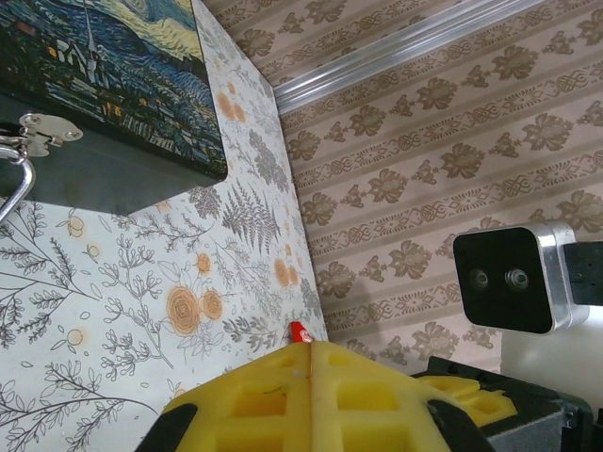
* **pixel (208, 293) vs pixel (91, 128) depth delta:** 18.3 cm
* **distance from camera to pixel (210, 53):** 50.0 cm
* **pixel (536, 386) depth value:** 13.0 cm
